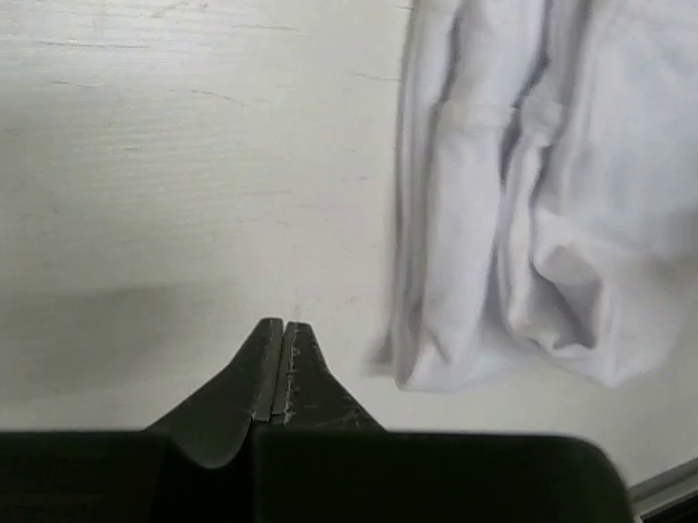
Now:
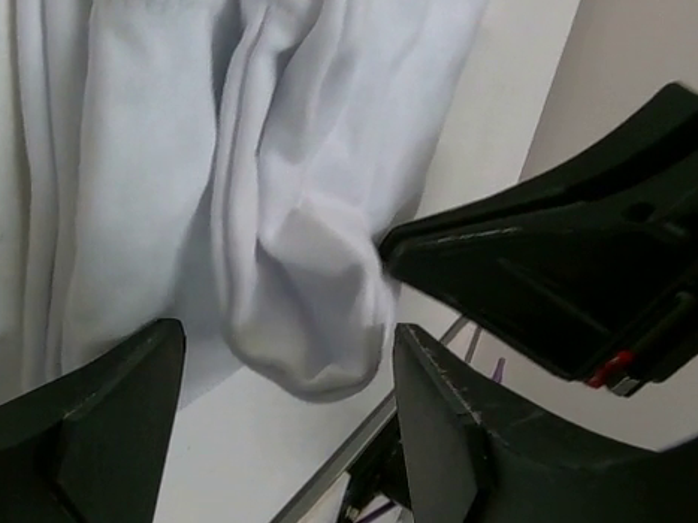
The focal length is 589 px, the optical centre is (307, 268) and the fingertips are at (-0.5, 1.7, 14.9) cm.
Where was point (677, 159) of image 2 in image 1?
out of view
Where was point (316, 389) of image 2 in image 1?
[564, 357]
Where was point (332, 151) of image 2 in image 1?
[593, 208]
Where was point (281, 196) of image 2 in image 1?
[549, 236]
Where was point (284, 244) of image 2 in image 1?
[549, 266]
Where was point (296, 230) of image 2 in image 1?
[558, 258]
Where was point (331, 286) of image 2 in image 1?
[583, 295]
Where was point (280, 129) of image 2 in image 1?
[547, 193]
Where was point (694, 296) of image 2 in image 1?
out of view
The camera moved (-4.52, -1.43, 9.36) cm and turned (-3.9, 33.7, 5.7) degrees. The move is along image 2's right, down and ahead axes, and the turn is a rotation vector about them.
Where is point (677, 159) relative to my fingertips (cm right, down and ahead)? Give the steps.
In image 1: out of view, so can't triangulate
Depth by eye ~ 20.1 cm
Right of the camera ~ 12.8 cm
Down from the camera ~ -3.8 cm
Offset = (right, down, depth) - fingertips = (12.8, -3.8, 20.1) - (-0.5, 1.7, 14.9) = (13.3, -5.5, 5.2) cm
Between the fingers? no
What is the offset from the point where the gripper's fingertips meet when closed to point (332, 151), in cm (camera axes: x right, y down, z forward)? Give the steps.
In image 1: (593, 208)
Lens distortion: small
Without the rotation = (593, 208) rotated by (3.9, -33.7, -5.7) degrees = (219, 164)
Shift in x = 219 - 332 = -113 px
Pixels from centre = 219 - 307 = -88 px
Depth = (focal length * move right - pixels from centre * move ahead) / shift = (589 * (-4.52) - (-88) * 9.36) / (-113) = (-2662.28 - (-823.68)) / (-113) = -1838.6 / (-113) = 16.3 cm
Right of the camera = (x - centre x) * depth / focal length = (332 - 307) * 16.3 / 589 = 0.7 cm
Down from the camera = (y - centre y) * depth / focal length = (151 - 268) * 16.3 / 589 = -3.2 cm
Offset = (right, down, depth) - fingertips = (0.7, -3.2, 16.3) - (-0.5, 1.7, 14.9) = (1.2, -4.9, 1.4) cm
Between the fingers? no
